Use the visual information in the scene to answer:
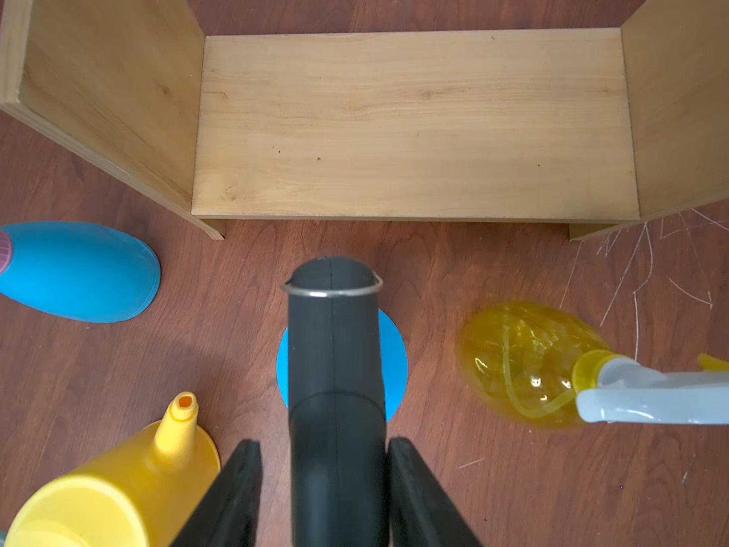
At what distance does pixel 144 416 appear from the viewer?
312mm

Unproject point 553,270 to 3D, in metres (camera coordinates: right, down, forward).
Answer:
(0.180, -0.003, 0.349)

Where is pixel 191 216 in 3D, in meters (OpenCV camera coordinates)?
(-0.145, -0.044, 0.264)

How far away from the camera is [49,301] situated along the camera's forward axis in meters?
0.23

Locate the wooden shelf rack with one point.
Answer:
[409, 124]

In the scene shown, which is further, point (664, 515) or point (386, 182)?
point (664, 515)

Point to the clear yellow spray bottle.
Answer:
(523, 363)

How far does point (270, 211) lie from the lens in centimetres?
26.6

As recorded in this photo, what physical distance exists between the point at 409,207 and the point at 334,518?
0.725 ft

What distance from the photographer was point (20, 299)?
0.690 feet

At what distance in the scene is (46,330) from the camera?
0.31 m

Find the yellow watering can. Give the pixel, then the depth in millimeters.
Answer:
[108,507], 190 millimeters

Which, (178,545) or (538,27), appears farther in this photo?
(538,27)

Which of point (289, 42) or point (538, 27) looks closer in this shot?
point (289, 42)

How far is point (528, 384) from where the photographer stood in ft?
0.82

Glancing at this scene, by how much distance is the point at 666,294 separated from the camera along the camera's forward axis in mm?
352

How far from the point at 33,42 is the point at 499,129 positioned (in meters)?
0.29

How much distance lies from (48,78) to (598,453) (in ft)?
1.52

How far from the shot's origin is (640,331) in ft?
1.14

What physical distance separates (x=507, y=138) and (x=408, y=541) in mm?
275

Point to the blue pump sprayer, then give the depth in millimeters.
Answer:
[84,273], 241 millimeters
